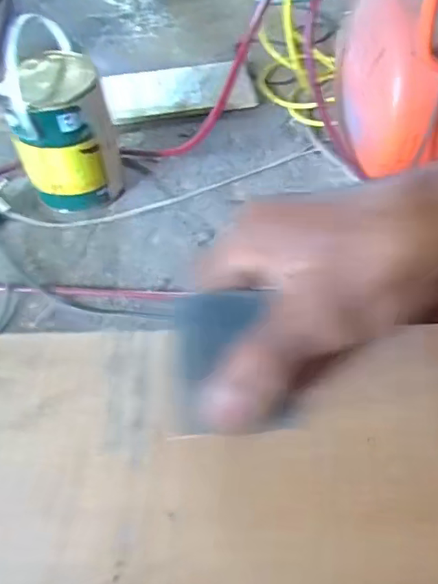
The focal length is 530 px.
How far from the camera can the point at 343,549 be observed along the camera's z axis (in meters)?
0.155

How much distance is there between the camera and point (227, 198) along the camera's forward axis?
98.5cm

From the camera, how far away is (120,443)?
0.597ft

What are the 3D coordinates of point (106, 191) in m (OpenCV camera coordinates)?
(-0.200, -0.178, 0.980)

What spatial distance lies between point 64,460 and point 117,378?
33mm

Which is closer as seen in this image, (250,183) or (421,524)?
(421,524)

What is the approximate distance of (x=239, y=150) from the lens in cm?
106.5

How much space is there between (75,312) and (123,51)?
2.530ft

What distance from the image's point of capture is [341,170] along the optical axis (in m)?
1.025

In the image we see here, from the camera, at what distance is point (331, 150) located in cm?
105.9

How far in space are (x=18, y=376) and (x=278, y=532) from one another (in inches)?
4.32

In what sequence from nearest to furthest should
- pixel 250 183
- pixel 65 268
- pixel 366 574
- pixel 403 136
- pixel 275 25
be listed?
pixel 366 574
pixel 403 136
pixel 65 268
pixel 250 183
pixel 275 25

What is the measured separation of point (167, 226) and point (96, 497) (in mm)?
802

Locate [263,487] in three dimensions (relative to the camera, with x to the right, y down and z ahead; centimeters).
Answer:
(1.5, 6.4, 17.0)

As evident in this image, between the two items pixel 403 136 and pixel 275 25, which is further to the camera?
pixel 275 25

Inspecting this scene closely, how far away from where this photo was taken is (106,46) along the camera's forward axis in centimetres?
133.3

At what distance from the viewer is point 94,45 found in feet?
4.343

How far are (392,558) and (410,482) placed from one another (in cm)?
2.5

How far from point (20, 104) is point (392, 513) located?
0.827 m

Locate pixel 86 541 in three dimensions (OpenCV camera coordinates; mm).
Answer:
(-41, 77, 163)

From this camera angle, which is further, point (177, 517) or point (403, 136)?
point (403, 136)

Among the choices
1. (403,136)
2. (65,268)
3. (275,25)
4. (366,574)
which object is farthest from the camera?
(275,25)

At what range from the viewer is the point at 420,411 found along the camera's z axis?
0.589 feet
